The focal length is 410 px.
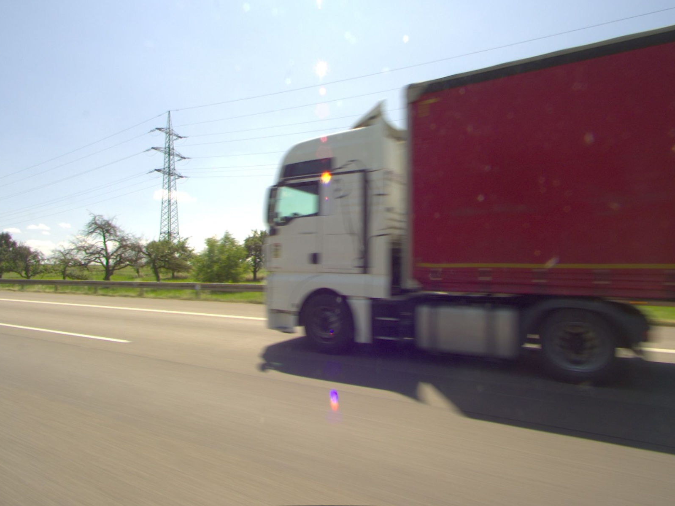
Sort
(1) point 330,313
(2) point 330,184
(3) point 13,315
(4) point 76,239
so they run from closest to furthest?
(1) point 330,313 < (2) point 330,184 < (3) point 13,315 < (4) point 76,239

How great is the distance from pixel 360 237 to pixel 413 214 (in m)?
0.91

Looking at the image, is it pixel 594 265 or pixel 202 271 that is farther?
pixel 202 271

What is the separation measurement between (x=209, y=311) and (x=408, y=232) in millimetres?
8794

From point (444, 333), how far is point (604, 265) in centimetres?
212

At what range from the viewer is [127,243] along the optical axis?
144ft

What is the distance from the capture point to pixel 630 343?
5.04 meters

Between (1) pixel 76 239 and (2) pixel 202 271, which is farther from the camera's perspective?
(1) pixel 76 239

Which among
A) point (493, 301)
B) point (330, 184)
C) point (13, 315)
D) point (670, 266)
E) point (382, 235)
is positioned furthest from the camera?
point (13, 315)

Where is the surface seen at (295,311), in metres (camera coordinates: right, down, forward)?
(-0.73, 0.99, 7.22)

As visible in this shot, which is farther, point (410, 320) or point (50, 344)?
point (50, 344)

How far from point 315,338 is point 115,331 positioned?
4.53 m

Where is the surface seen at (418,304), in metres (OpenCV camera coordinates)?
(1.21, 0.74, 6.17)

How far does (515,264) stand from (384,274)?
1886 mm

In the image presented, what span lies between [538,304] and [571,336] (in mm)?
640

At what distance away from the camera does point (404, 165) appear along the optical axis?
632 centimetres

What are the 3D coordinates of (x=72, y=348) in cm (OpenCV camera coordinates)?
(-466, 161, 712)

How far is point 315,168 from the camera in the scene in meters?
7.15

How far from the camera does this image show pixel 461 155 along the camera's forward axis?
19.2 feet

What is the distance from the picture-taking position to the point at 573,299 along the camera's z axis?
5.76 meters

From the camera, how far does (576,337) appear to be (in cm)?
584

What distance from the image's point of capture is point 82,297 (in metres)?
18.7

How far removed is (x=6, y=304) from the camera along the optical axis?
15.5 meters
